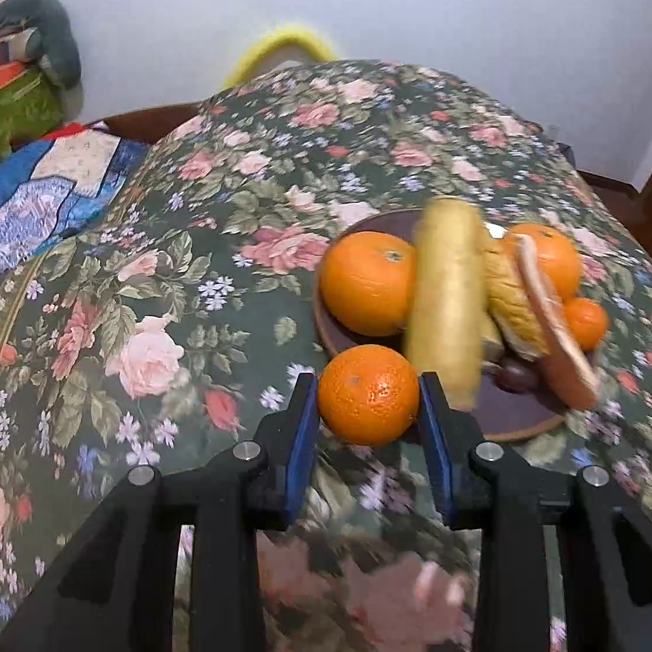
the peeled pomelo wedge seen at <542, 319> to the yellow corn cob seen at <445, 314> straight line (mm): 61
the orange mandarin seen at <368, 393>_width (mm): 31
3D dist the brown plate seen at <515, 423> to the dark floral cloth seen at <183, 290> (mm): 201
